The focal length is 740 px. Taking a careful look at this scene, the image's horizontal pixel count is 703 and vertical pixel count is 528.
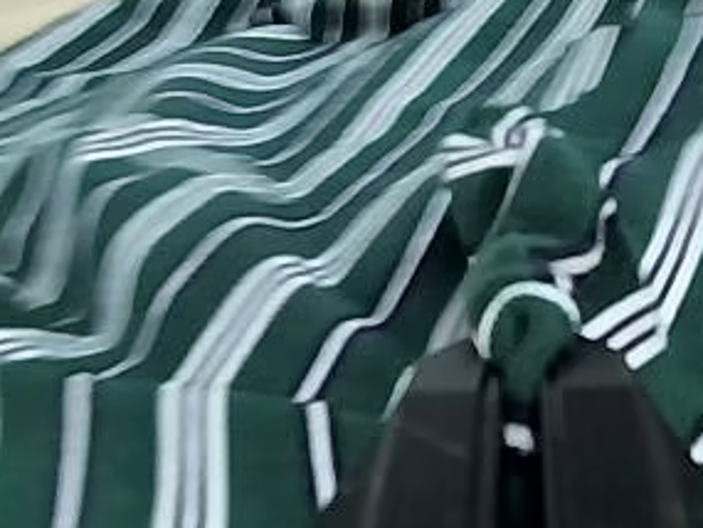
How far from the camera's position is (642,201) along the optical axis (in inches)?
7.08

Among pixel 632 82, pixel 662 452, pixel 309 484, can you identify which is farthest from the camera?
pixel 632 82

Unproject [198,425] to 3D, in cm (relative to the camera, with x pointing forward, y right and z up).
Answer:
(13.6, -2.7, -2.9)

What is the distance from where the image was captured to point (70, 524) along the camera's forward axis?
12.4 cm

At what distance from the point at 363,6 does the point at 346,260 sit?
0.21 meters

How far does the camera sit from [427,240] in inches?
6.73

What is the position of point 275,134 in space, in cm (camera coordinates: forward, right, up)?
(26.0, -2.5, 4.3)

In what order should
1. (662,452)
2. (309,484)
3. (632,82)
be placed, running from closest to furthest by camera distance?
1. (662,452)
2. (309,484)
3. (632,82)

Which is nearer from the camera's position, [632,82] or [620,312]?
[620,312]

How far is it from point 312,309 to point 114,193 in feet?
0.26

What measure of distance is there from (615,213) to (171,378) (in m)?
0.10

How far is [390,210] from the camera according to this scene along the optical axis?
0.19 metres

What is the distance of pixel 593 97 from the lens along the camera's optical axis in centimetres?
23.6

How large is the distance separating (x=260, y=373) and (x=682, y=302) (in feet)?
0.29

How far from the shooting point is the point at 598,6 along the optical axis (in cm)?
30.4

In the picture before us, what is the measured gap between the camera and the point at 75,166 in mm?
225

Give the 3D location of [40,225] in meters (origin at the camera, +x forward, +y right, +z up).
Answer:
(0.203, -0.077, 0.009)

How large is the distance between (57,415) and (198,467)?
0.03m

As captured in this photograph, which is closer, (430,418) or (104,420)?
(430,418)

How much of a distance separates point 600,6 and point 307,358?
0.23m

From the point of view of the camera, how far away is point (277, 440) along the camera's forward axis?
0.431 ft

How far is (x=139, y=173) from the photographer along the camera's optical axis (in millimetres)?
220

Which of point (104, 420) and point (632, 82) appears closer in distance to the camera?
point (104, 420)
